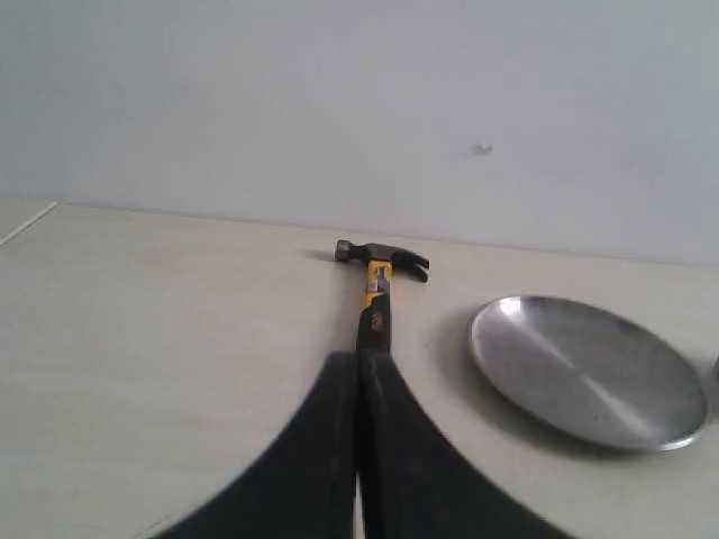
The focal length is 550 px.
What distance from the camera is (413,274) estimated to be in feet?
2.02

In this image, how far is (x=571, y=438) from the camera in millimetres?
407

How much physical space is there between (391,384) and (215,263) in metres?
0.52

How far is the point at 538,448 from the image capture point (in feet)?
1.30

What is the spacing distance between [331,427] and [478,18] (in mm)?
591

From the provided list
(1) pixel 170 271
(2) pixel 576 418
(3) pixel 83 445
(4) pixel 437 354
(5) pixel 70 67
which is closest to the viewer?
(3) pixel 83 445

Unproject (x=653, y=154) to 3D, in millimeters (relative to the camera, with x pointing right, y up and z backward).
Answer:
(351, 107, -663)

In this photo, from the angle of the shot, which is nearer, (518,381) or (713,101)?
(518,381)

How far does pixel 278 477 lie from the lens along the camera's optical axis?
7.1cm

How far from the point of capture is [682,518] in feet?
1.16

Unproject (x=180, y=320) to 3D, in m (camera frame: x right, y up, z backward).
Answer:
(-0.156, -0.067, -0.490)

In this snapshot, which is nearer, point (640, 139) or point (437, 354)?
point (437, 354)

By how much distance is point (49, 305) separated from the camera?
491 mm

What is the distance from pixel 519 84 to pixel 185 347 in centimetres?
45.2

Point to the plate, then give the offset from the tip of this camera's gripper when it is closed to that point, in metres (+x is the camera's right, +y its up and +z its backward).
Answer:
[590,372], offset (0.201, -0.079, -0.366)

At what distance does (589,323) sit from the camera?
0.55 m

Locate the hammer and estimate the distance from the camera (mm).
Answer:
(376, 280), 557 mm

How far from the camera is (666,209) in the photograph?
0.70 meters

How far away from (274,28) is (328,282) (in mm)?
280
